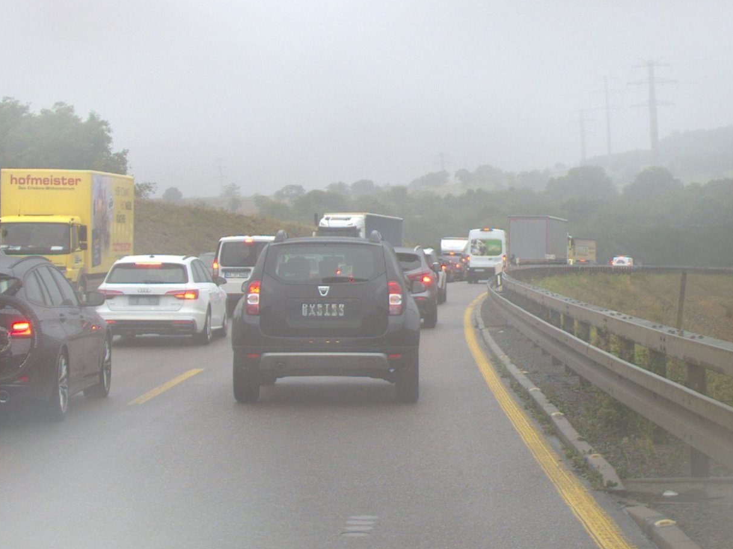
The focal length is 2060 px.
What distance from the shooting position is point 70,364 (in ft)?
54.8

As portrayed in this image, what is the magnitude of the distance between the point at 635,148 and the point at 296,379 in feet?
15.2

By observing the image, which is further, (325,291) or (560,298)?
(325,291)

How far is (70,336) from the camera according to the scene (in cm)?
1625

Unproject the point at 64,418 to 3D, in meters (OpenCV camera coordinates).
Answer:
(-2.36, 1.12, 16.07)

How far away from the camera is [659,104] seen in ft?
52.3

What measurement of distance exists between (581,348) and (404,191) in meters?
3.58

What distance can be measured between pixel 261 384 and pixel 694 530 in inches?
356

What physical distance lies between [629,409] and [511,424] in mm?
920

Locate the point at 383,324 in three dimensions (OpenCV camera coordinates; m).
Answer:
(0.15, 0.46, 19.01)

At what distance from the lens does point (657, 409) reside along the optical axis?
15.9 m

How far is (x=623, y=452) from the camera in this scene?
51.5 ft

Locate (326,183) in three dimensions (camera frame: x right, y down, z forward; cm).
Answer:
(-37, -84, 1902)

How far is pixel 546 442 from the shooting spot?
16.1 meters

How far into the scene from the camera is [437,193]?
16.0 m

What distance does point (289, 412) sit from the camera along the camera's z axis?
18.9 metres

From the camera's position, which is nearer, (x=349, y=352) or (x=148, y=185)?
(x=148, y=185)

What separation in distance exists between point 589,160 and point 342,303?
376cm

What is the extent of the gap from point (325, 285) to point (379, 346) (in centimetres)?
76

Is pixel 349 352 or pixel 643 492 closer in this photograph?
pixel 643 492

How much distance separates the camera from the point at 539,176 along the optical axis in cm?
1601
